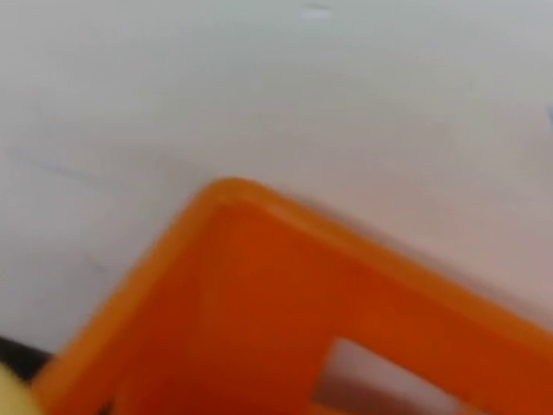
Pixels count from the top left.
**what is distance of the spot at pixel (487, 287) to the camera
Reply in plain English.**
Its depth is about 24.3cm.

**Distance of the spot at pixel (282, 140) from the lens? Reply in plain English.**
It's about 22.8cm away.

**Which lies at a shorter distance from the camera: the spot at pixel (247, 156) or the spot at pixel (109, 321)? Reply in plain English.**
The spot at pixel (109, 321), I think.

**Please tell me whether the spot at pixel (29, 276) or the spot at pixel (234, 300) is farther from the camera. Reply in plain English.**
Probably the spot at pixel (29, 276).

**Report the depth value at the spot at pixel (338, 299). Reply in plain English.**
Approximately 21.3cm.

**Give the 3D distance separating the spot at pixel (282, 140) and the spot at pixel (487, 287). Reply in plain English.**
approx 6.8cm

